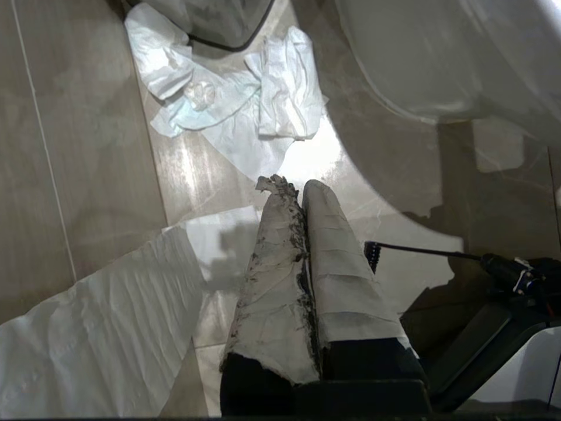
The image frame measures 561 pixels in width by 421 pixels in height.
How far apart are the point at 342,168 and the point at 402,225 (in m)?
0.150

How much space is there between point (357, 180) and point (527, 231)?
1.025ft

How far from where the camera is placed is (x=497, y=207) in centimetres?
68.0

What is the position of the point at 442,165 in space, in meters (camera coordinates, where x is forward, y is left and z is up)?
(0.679, -0.286, 0.080)

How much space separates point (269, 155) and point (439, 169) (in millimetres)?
302

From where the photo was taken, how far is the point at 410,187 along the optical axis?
0.683m

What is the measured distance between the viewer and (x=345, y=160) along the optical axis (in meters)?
0.684

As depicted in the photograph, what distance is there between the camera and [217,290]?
0.707m

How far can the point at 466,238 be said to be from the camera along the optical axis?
686 mm

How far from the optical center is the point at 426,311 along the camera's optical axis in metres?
0.697

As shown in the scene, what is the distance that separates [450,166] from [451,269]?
0.605ft

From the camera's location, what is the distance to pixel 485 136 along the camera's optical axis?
673 mm

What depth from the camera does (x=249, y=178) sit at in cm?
68.6

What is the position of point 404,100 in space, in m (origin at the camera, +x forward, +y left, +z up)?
(0.627, -0.203, 0.179)
